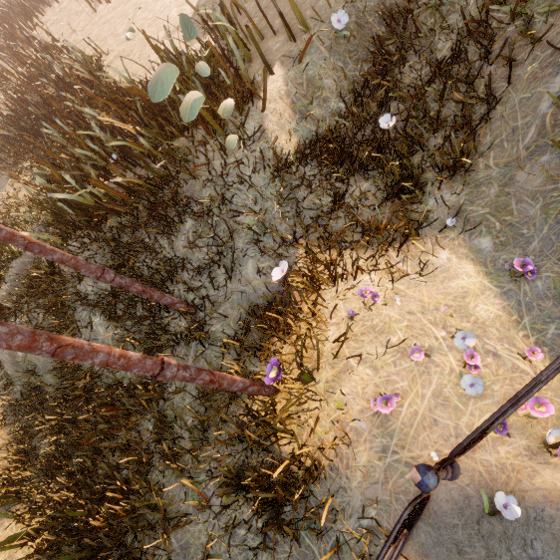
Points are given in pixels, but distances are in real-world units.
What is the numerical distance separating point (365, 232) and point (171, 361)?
3.06 meters

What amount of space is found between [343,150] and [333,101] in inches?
46.0

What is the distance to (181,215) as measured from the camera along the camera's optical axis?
207 inches

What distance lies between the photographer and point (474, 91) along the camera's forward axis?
13.0 feet

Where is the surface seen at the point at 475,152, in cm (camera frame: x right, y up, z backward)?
(242, 157, -386)

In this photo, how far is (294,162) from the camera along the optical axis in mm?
4895

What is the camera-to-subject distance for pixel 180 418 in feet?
15.8

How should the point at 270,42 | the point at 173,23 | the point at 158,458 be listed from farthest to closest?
the point at 173,23
the point at 270,42
the point at 158,458

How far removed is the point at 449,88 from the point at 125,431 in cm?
723

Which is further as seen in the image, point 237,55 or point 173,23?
point 173,23

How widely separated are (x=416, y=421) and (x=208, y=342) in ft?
9.93

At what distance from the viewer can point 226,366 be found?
4.99 metres

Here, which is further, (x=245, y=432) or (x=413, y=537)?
(x=245, y=432)

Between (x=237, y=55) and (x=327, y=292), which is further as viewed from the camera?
(x=237, y=55)

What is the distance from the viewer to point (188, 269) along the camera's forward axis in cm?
565

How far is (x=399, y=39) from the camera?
4537mm

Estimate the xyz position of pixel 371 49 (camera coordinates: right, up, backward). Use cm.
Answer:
(153, 386, -533)

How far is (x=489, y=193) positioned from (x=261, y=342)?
341 centimetres

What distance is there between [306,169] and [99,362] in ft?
13.2

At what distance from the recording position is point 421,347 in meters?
3.30

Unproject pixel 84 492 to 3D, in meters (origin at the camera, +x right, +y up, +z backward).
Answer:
(-3.13, -3.41, -5.20)

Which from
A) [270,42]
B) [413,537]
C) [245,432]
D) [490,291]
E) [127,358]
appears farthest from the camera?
[270,42]

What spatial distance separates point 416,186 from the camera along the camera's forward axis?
13.4ft
